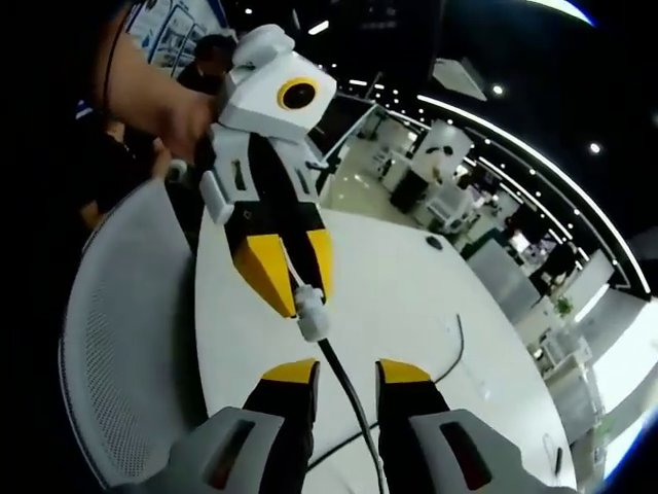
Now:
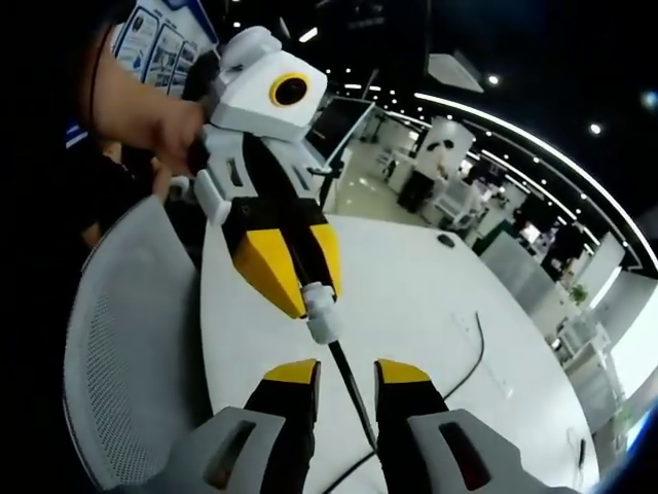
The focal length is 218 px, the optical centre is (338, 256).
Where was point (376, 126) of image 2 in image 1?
[376, 123]
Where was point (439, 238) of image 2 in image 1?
[428, 240]
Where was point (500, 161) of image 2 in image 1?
[496, 169]
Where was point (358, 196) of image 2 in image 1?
[351, 191]
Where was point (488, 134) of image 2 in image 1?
[487, 142]
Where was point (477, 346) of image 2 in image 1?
[457, 346]
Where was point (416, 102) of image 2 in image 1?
[418, 104]
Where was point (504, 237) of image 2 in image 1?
[492, 244]
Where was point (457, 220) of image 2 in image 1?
[448, 224]
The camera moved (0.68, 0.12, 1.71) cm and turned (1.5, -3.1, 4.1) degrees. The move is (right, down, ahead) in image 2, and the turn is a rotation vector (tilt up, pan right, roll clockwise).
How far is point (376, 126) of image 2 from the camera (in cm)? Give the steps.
In image 1: (376, 123)
Lens distortion: too large to triangulate
Depth by eye ≈ 511.5 cm
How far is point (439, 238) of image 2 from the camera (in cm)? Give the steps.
In image 1: (428, 240)
Lens distortion: too large to triangulate
Depth by eye ≈ 93.8 cm
